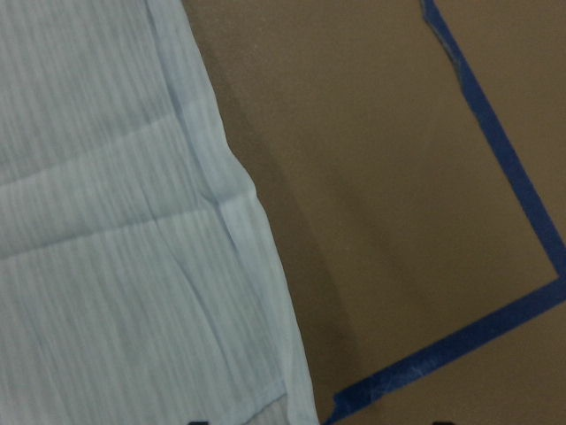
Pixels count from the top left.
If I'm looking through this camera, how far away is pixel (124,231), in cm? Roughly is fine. 17cm
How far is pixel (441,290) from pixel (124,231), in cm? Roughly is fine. 14cm
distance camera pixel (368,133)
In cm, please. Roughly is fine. 19cm
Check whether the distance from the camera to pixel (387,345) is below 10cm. no
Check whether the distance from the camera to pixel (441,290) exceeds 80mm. yes
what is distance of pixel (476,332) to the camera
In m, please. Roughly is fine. 0.18m
